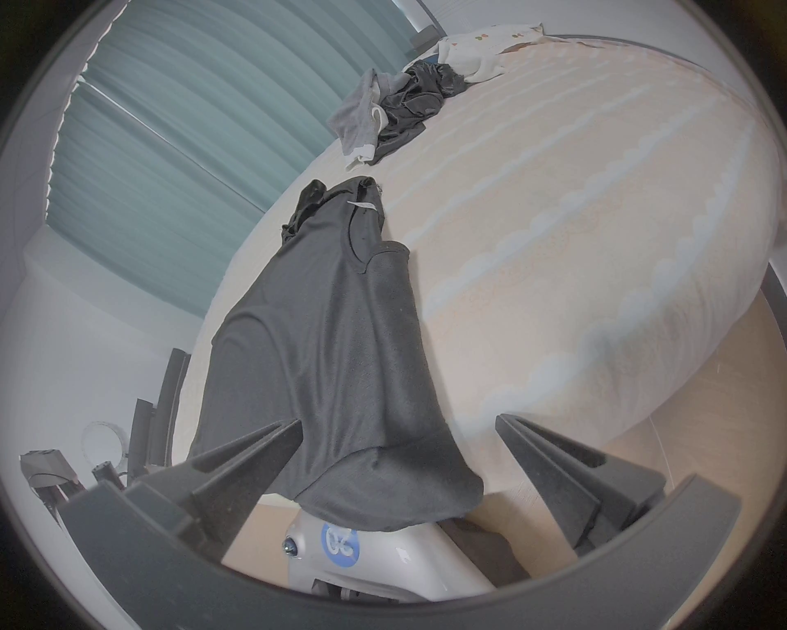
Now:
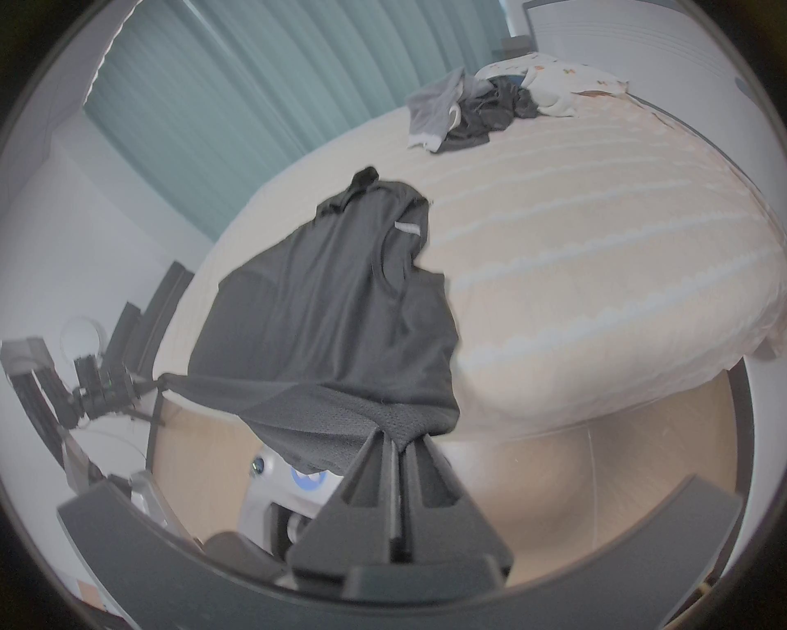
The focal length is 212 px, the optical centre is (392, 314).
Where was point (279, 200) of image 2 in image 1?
[245, 264]
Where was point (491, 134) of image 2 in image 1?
[425, 122]
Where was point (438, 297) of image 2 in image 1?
[408, 334]
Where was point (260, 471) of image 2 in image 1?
[294, 553]
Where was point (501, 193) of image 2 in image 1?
[454, 171]
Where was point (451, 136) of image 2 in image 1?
[383, 138]
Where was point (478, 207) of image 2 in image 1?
[433, 196]
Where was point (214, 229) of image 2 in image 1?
[202, 307]
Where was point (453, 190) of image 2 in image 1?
[399, 190]
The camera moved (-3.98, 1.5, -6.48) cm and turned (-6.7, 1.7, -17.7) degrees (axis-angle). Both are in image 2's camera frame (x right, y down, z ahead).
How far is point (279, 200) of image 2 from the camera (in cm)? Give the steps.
Match in image 1: (245, 264)
Lens distortion: too large to triangulate
Estimated depth ~ 71.2 cm
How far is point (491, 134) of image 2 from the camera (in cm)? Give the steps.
Match in image 1: (425, 122)
Lens distortion: too large to triangulate
Estimated depth ~ 34.7 cm
